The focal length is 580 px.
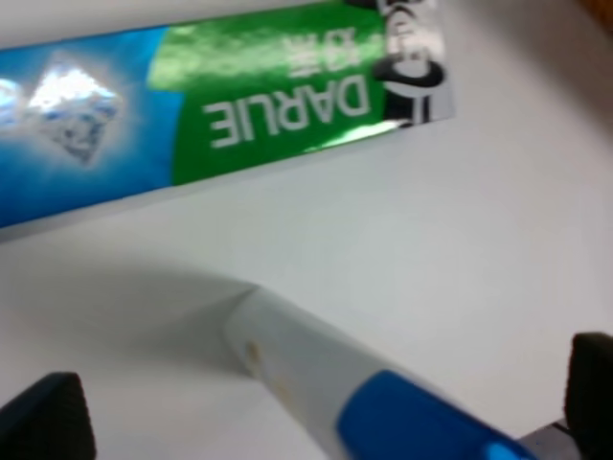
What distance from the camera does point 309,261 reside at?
0.27 meters

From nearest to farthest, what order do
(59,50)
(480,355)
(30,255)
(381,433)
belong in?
(381,433)
(59,50)
(30,255)
(480,355)

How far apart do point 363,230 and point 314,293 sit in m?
0.04

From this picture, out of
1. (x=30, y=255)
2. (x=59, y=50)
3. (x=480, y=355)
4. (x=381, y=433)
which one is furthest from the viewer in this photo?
(x=480, y=355)

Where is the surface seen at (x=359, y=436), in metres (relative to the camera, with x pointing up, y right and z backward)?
(-0.047, 0.011, -0.136)

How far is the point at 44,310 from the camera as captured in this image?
0.23 meters

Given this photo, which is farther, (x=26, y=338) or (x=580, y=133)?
(x=580, y=133)

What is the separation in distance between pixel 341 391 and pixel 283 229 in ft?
0.41

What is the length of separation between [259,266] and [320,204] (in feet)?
0.13

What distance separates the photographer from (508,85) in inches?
11.78

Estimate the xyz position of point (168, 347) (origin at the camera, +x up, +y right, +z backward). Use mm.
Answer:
(-49, -61, -248)

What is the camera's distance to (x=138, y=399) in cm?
24.6

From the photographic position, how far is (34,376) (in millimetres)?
231

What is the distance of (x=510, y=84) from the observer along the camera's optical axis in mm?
300

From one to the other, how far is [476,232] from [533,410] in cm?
10.4

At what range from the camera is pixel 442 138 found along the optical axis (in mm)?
288

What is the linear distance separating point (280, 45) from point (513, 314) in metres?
0.19

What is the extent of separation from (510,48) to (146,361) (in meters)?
0.23

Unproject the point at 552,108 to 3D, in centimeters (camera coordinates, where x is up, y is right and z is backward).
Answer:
(6.6, 12.6, -30.9)

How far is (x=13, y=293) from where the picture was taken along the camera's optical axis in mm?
227

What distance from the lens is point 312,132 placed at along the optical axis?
21.9cm

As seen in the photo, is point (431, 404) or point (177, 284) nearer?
point (431, 404)

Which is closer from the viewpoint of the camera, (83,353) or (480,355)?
(83,353)
